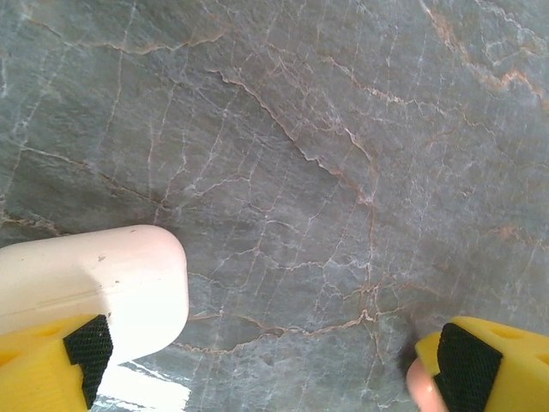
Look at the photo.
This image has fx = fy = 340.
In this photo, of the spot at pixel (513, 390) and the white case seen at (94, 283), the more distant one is the white case seen at (94, 283).
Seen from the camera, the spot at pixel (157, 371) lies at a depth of 5.2 inches.
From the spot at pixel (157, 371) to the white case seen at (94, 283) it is 2.3 inches.
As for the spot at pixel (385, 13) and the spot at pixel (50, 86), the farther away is the spot at pixel (385, 13).
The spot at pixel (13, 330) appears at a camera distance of 3.5 inches.
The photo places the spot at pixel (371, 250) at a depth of 7.2 inches.
